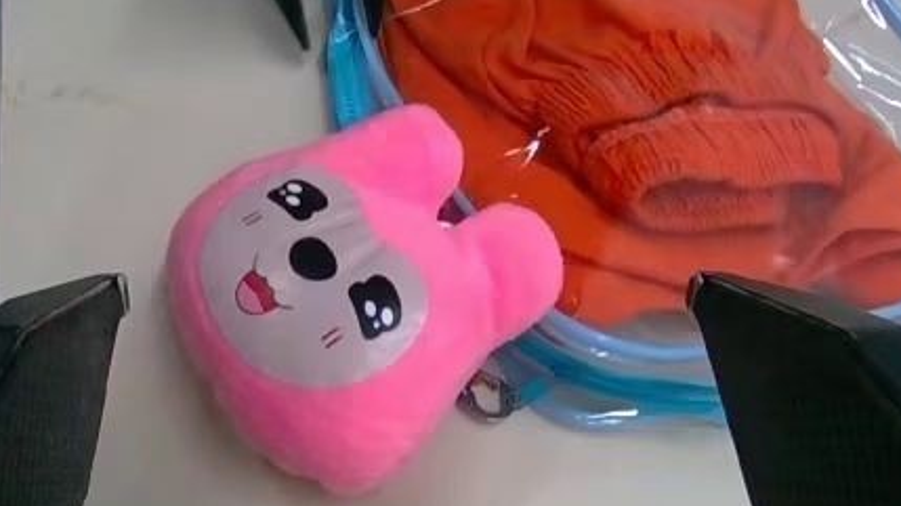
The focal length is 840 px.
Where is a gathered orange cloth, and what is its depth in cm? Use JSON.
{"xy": [620, 61], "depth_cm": 28.0}
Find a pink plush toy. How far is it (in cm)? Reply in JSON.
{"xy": [337, 313], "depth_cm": 19.1}
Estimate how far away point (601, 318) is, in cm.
23.8
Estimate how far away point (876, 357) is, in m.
0.070
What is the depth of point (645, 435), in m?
0.237
